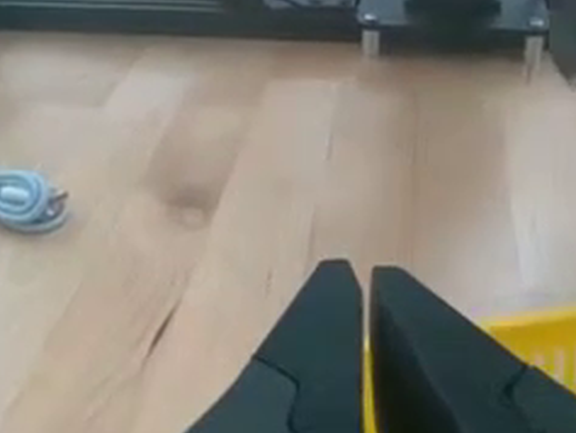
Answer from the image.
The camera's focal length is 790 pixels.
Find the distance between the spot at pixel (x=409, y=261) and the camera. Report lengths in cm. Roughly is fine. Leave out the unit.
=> 35
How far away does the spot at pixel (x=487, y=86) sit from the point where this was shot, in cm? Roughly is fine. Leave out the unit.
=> 48
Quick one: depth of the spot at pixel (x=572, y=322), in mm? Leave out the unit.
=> 237
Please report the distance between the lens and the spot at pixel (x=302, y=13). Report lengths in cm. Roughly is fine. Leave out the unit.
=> 54
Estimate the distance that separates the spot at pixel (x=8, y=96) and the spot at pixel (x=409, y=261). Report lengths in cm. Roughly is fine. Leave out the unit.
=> 29
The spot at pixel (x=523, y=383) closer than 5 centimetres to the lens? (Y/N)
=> N
